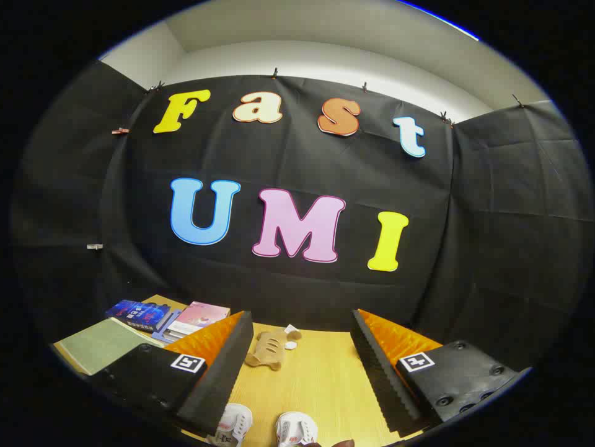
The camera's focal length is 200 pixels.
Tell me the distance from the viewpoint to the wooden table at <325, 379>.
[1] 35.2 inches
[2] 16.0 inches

[2]

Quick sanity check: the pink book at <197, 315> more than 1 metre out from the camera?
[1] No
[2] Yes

[1]

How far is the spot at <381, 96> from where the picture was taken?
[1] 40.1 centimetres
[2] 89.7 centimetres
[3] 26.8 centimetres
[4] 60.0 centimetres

[2]

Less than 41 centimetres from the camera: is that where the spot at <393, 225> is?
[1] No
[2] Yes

[1]

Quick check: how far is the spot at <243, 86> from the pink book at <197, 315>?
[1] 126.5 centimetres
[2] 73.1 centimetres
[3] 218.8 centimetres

[1]

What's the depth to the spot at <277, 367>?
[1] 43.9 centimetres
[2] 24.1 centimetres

[1]

